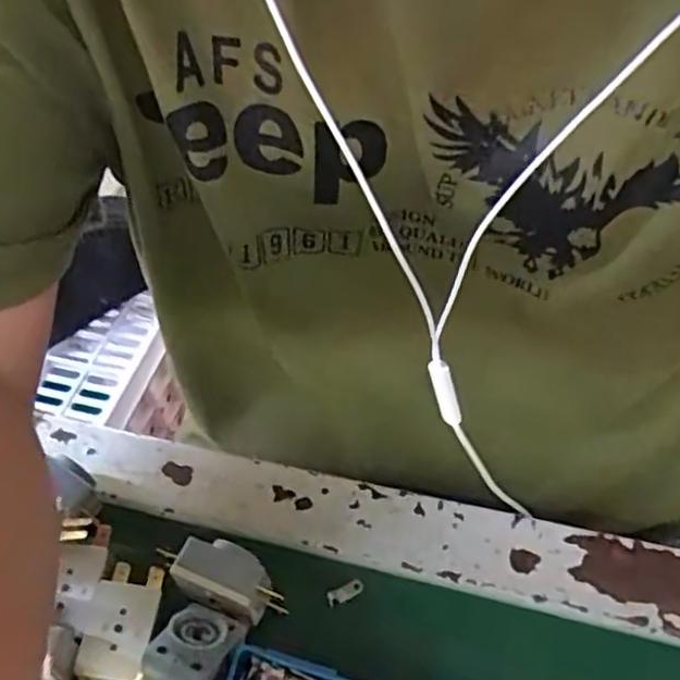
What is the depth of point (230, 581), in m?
0.302
